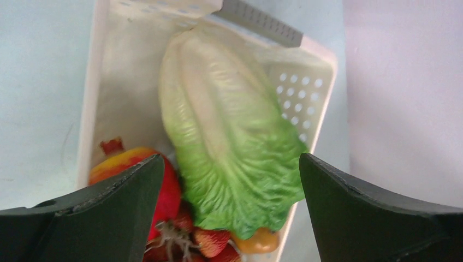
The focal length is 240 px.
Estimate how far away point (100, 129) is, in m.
0.20
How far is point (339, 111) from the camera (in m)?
0.42
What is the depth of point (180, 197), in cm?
19.4
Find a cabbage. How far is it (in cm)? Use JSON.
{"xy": [240, 147], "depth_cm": 17.1}
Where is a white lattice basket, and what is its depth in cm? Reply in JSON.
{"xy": [143, 22], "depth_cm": 19.1}
